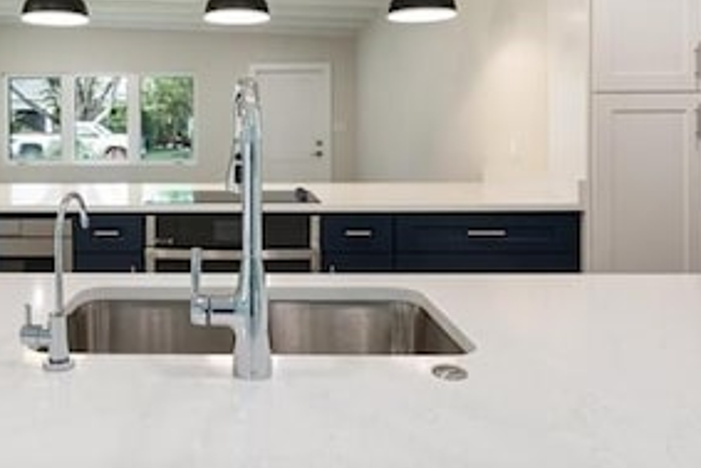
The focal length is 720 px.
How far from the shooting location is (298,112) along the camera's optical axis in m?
8.76

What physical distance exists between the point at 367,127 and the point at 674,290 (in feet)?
22.0

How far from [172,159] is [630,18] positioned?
636 cm

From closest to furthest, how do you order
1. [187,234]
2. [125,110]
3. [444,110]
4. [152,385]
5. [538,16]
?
1. [152,385]
2. [187,234]
3. [538,16]
4. [444,110]
5. [125,110]

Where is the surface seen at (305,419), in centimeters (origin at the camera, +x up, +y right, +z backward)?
(-21, -6, -86)

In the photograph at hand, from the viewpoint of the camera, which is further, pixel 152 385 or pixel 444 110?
pixel 444 110

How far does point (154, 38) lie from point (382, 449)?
324 inches

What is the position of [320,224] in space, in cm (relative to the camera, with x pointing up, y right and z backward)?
(5, -15, -316)

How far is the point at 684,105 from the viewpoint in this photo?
3216 mm

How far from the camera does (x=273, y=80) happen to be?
8639 millimetres

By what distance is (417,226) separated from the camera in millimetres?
3220

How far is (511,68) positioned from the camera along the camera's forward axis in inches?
165

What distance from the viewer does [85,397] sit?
0.88 meters

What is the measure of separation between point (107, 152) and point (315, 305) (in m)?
7.64

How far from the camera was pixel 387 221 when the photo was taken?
321 centimetres

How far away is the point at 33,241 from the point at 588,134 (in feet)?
7.82

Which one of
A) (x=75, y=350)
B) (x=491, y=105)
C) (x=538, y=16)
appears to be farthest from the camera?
(x=491, y=105)

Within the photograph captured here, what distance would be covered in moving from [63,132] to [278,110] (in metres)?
2.65

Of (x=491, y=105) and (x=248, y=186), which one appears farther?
(x=491, y=105)

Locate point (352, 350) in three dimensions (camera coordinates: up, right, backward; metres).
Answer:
(-0.22, -0.01, -1.48)

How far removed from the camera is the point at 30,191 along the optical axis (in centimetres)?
346

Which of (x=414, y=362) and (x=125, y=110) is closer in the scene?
(x=414, y=362)

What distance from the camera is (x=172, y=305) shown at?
141cm
